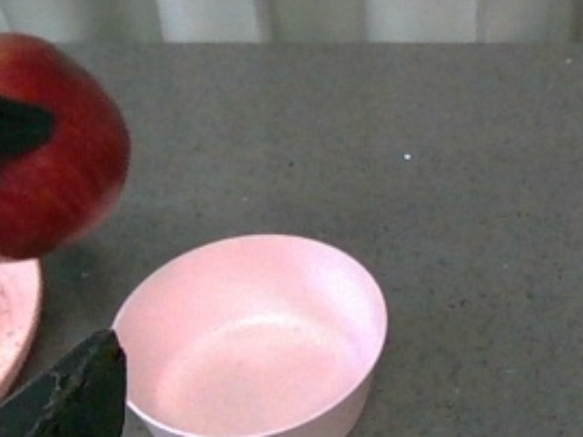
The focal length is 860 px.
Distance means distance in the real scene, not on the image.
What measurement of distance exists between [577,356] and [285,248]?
15.5 cm

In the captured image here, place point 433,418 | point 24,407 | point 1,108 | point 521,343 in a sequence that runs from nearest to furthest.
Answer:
1. point 24,407
2. point 1,108
3. point 433,418
4. point 521,343

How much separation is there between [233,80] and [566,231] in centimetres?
30.9

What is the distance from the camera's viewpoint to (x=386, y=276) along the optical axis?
1.557 ft

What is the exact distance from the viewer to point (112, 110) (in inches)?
13.13

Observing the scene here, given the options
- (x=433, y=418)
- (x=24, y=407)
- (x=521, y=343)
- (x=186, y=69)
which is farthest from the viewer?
(x=186, y=69)

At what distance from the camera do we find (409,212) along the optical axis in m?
0.522

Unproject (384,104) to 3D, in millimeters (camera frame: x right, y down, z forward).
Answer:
(70, -86, 636)

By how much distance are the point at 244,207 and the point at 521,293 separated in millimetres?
182

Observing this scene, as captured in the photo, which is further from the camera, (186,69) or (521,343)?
(186,69)

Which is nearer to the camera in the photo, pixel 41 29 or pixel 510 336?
pixel 510 336

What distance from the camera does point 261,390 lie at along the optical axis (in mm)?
415

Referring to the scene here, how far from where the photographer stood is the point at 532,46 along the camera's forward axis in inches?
27.75

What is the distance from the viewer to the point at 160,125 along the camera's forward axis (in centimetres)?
63.4

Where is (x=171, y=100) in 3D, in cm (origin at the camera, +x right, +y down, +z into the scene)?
(-9.0, -9.1, 66.5)

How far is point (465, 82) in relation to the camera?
25.88 inches

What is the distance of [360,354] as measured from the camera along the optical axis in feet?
1.331

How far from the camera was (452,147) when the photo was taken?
1.899ft

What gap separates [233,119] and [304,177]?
0.318 feet

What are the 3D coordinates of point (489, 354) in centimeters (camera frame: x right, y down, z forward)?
(9.8, 6.7, 42.0)

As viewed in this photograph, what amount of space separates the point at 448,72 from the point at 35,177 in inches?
17.23

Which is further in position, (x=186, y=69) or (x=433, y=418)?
(x=186, y=69)

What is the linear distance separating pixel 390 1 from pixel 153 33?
219 mm
